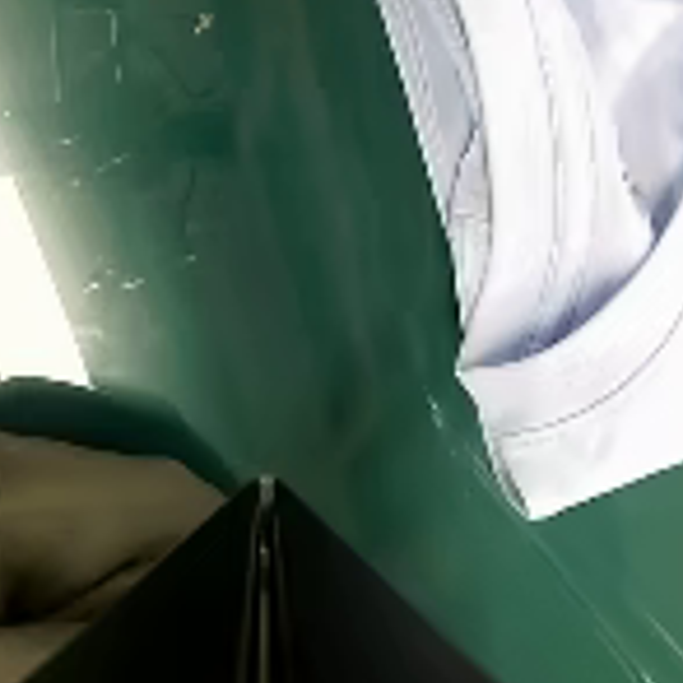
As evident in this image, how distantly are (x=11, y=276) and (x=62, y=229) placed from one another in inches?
0.91

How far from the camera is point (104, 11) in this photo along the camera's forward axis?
0.34 meters

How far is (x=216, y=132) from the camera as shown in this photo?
0.36m

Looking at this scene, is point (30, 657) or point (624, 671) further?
point (624, 671)

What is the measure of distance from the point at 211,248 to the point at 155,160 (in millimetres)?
35

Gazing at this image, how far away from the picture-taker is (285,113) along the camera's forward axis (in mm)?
361

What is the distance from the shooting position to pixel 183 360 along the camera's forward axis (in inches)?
14.98

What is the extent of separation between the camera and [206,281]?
0.37m

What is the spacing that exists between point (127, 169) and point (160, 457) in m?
0.10

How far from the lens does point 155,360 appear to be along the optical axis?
37.9 cm

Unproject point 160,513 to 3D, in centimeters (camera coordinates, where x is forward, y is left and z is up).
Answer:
(36.3, 5.9, -5.6)

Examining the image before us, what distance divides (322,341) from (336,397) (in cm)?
2.2

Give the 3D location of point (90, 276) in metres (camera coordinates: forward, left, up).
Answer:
(0.366, 0.083, 0.022)

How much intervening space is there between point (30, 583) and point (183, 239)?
12.2cm

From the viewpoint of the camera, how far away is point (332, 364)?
1.283 ft

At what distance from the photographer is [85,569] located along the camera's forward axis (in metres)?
0.36

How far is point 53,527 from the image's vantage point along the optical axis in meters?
0.35

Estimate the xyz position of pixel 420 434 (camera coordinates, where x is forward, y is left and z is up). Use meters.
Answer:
(0.406, -0.028, -0.033)

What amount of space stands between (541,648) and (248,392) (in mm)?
160
